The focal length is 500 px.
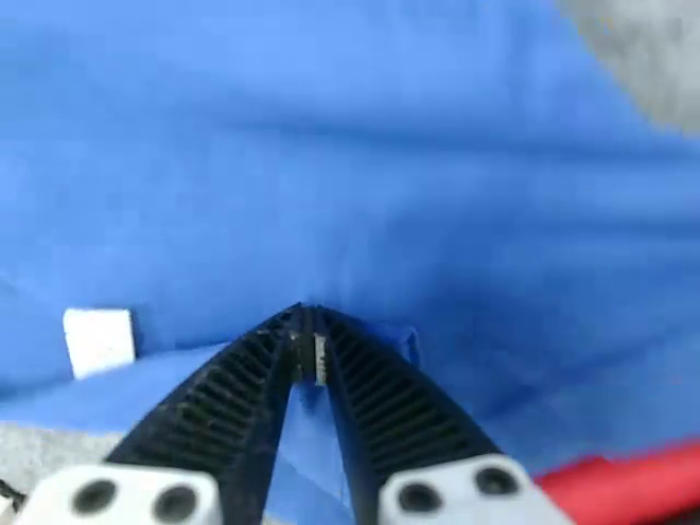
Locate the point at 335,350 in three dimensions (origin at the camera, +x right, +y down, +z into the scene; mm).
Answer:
(-2, 22, 115)

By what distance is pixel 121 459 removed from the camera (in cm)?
8.2

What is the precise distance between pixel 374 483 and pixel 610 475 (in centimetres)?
9.4

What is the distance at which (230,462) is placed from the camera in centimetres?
8.3

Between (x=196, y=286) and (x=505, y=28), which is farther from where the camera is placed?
(x=196, y=286)

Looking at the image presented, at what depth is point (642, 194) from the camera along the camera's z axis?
0.349 ft

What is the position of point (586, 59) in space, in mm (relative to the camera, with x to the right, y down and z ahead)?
(46, -37, 95)

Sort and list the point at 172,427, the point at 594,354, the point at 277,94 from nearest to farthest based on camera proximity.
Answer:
the point at 172,427
the point at 277,94
the point at 594,354

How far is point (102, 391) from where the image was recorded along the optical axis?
16.9cm

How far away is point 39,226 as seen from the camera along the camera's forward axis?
14.1 centimetres

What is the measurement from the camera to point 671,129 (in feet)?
0.325

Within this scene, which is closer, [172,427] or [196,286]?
[172,427]

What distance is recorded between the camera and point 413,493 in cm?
7.7

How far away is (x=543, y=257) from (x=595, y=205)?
0.017 m

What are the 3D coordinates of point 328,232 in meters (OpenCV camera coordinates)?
(-0.004, -0.006, 0.130)

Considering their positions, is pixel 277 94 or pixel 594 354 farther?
pixel 594 354

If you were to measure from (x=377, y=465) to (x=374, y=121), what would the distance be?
0.230 feet

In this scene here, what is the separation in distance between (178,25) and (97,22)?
0.058 ft

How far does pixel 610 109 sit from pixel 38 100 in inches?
5.01

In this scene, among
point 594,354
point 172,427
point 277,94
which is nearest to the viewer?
point 172,427

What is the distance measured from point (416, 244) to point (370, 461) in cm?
5.8

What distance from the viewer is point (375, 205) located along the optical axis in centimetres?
12.3

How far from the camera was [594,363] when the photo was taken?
0.431 feet
